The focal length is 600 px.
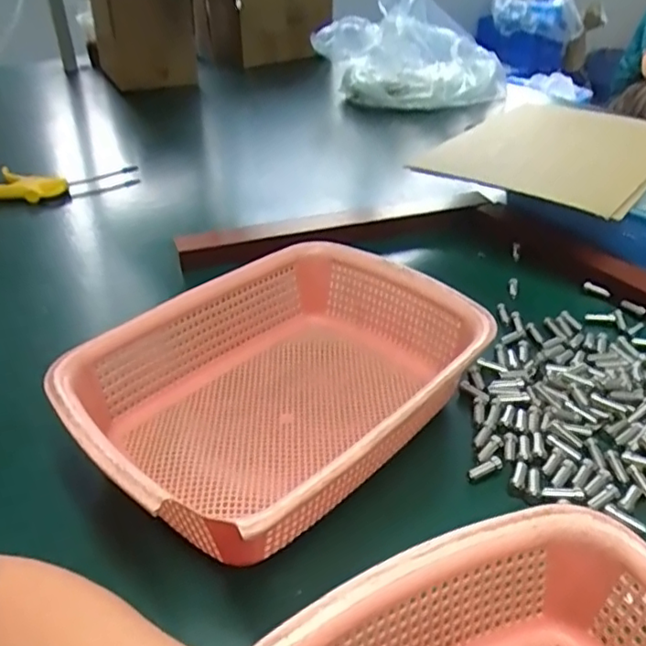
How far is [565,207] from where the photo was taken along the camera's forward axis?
0.622 metres

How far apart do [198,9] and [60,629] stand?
0.916 metres

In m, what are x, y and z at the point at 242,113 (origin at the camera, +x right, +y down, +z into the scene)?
(-0.144, -0.377, 1.085)

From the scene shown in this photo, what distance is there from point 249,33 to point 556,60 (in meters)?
1.767

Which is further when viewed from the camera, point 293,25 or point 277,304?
point 293,25

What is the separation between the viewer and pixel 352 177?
129.7cm

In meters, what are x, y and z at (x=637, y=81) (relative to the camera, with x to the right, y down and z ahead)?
(1.011, -0.775, 1.942)

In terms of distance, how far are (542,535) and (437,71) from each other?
0.900 metres

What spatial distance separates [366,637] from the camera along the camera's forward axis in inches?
11.16

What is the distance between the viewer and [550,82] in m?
1.965

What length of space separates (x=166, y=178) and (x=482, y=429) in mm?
902

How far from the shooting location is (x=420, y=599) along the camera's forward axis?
0.291 m

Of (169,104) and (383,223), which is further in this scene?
(169,104)

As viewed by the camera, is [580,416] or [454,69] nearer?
[580,416]

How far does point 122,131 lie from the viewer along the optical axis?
3.305 ft

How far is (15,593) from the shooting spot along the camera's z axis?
10.78 inches

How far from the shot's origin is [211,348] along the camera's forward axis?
0.523 m

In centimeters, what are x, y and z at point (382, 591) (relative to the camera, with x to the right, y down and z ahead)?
(2.7, 12.4, 28.0)

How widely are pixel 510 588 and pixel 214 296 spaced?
31.8 centimetres

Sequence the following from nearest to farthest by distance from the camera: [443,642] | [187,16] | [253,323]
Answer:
[443,642]
[253,323]
[187,16]

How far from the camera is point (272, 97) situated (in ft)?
3.538

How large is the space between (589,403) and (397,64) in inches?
30.39

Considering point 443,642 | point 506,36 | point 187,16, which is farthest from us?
point 506,36
